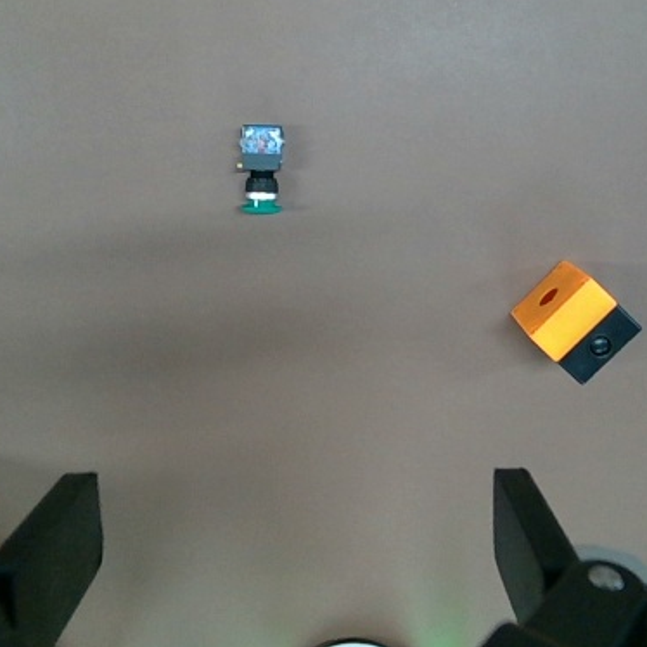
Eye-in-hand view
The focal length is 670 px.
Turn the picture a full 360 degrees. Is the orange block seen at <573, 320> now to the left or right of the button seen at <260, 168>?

right

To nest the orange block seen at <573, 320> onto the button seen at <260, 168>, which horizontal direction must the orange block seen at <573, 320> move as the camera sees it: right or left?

left

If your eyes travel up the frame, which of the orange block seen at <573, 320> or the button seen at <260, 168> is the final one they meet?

the button

